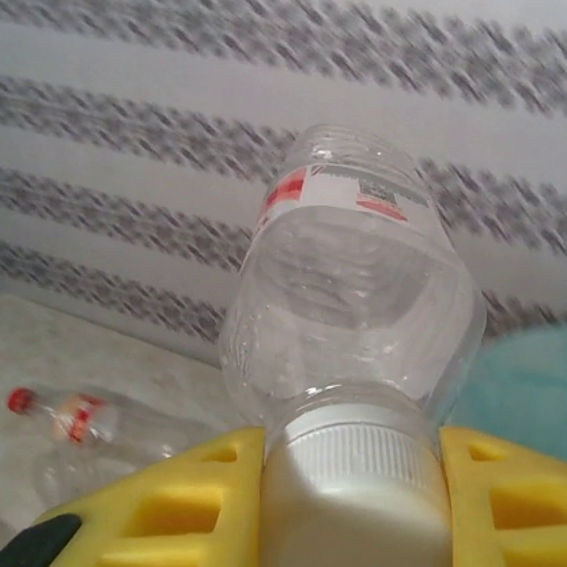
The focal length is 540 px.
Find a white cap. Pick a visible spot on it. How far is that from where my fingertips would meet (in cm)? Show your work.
Where the fingertips would meet: at (343, 456), depth ~ 9.3 cm
White cap: at (354, 486), depth ~ 7.2 cm
Ahead = object depth - fingertip depth = 7.2 - 9.3 = -2.1 cm
Right of the fingertips ~ 0.1 cm
Down from the fingertips ~ -0.4 cm
Straight-line distance = sqrt(ahead**2 + right**2 + down**2) = sqrt((-2.1)**2 + 0.1**2 + (-0.4)**2) = 2.1 cm
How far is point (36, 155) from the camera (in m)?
0.720
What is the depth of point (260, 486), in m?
0.072
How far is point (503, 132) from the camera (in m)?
0.505
